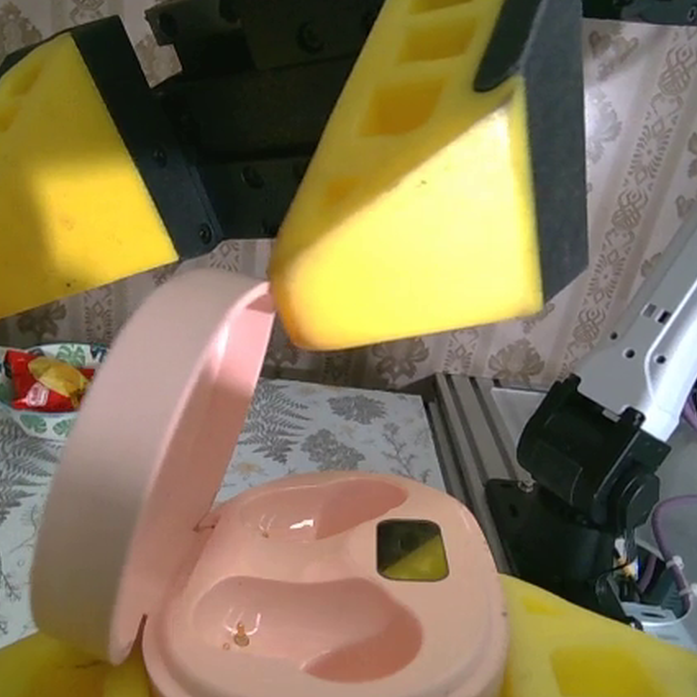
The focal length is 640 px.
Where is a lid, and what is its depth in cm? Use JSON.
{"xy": [143, 464], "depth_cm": 5.8}
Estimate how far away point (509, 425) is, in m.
0.68
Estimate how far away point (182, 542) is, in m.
0.08
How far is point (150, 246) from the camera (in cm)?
16.4
